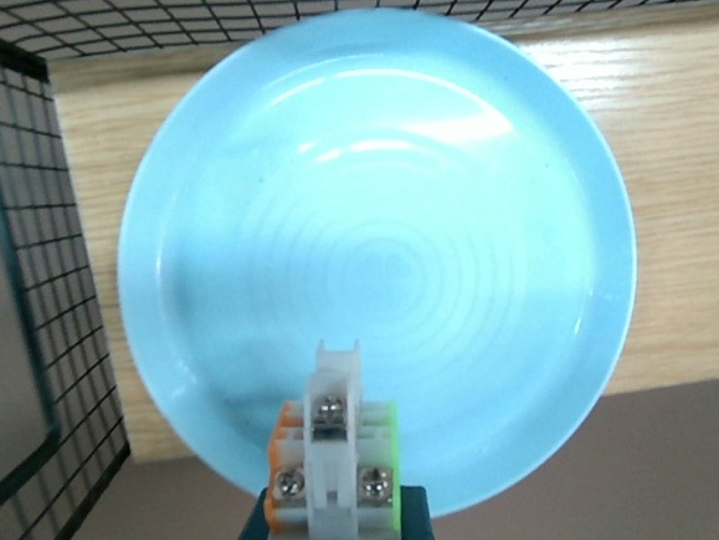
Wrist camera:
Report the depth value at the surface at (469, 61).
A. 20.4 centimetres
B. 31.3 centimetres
A
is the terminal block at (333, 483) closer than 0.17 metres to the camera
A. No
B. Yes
B
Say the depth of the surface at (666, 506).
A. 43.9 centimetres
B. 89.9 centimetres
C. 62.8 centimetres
A
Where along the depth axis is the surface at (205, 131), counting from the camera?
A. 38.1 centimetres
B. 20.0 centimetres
B
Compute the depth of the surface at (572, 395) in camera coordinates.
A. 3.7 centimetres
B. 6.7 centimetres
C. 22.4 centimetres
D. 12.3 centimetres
C
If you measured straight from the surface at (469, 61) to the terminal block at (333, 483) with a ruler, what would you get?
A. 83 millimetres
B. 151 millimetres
B
